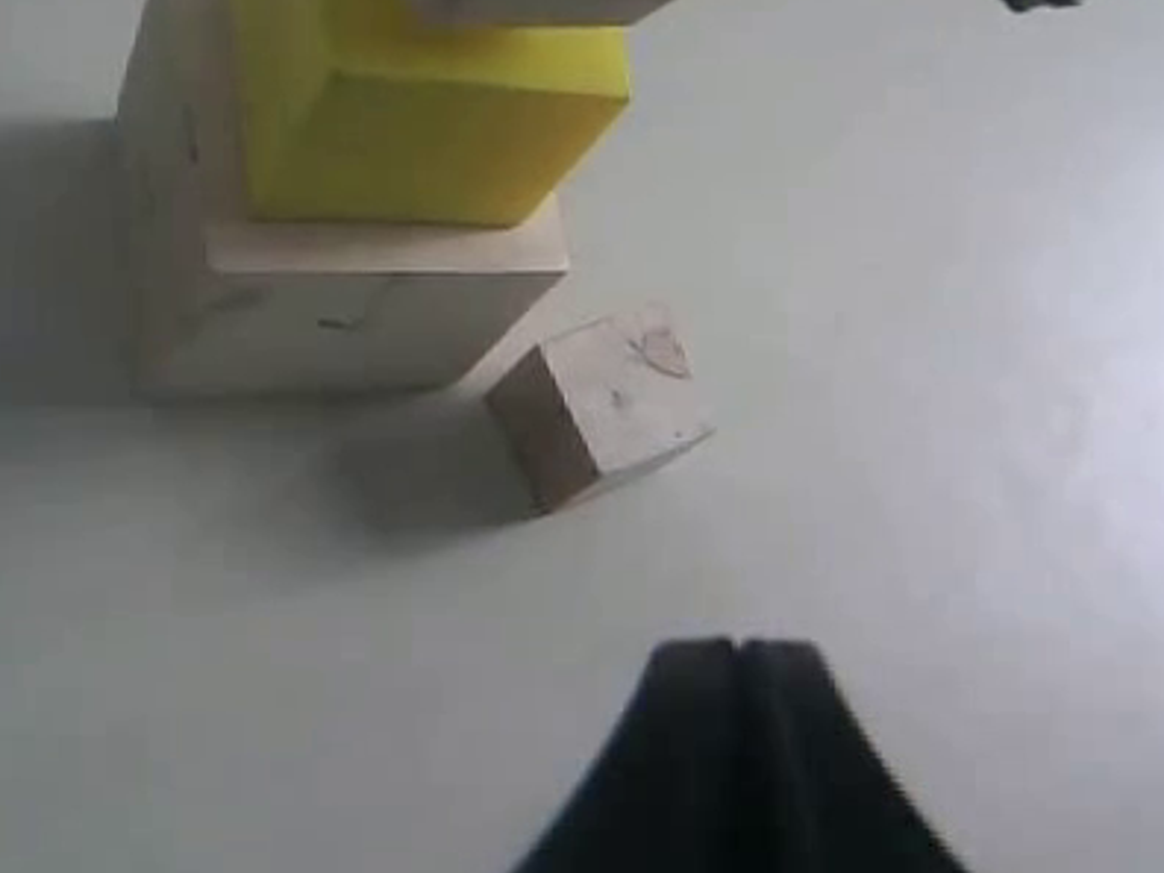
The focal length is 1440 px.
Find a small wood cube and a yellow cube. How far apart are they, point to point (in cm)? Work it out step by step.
Small wood cube: at (601, 401), depth: about 37.5 cm
Yellow cube: at (383, 119), depth: about 27.5 cm
Difference in the image plane: about 6.4 cm
Depth difference = 37.5 - 27.5 = 10.0 cm
Total distance = sqrt(difference in the image plane^2 + depth difference^2) = sqrt(6.4^2 + 10.0^2) = 11.9 cm
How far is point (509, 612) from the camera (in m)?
0.384
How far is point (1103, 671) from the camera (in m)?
0.474
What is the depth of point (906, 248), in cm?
50.1
